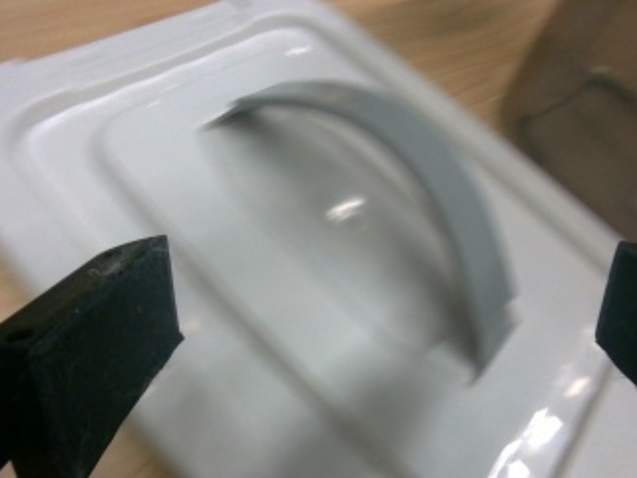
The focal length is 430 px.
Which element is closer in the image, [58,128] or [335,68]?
[58,128]

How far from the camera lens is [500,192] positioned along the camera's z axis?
7.33 inches

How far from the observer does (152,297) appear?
7.8cm

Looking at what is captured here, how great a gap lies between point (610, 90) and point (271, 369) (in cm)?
25.8

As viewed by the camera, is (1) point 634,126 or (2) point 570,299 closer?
(2) point 570,299

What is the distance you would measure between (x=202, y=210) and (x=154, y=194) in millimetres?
17

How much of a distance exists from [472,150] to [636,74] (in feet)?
0.53

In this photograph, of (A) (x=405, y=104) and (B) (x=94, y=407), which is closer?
(B) (x=94, y=407)

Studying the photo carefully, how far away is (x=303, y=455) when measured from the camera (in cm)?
12.0

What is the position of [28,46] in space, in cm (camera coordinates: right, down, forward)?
(-11.2, -7.5, 17.5)

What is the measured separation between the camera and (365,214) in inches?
6.52

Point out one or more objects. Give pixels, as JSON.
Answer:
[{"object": "handle", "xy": [442, 180]}]

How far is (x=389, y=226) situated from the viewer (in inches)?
6.49

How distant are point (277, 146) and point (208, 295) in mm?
68

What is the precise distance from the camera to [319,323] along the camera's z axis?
0.459 feet

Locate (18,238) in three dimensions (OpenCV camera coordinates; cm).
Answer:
(-9.0, 0.0, 13.5)

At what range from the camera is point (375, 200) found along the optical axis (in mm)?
170

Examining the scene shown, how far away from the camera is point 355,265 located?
15.3 centimetres
